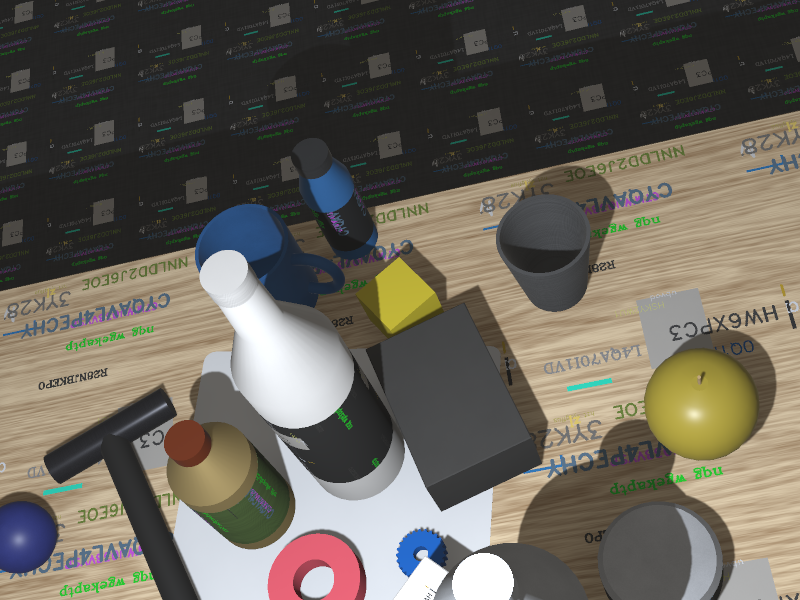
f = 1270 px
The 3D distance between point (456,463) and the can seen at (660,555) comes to 15.6 centimeters.
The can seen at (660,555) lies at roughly 87.6 centimeters from the camera.
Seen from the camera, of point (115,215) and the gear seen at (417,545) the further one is point (115,215).
